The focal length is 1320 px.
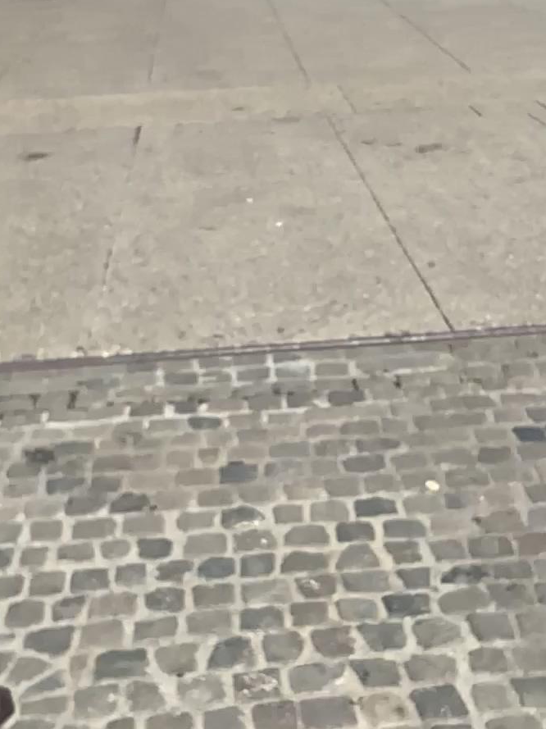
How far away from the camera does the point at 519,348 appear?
151 inches

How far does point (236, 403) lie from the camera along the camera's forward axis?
11.6 feet

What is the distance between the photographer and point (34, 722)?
7.64 feet

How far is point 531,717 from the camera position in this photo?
2.26 meters

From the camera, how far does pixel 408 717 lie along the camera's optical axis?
7.46 feet

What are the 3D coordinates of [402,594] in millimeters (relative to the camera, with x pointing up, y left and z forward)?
(-459, -259, 2635)

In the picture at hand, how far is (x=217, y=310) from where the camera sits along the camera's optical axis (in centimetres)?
433

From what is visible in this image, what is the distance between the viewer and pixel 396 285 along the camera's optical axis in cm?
442

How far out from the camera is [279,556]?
2798 mm

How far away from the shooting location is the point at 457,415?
340 centimetres

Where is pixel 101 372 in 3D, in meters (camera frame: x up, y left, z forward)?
(-0.02, 0.49, 3.80)
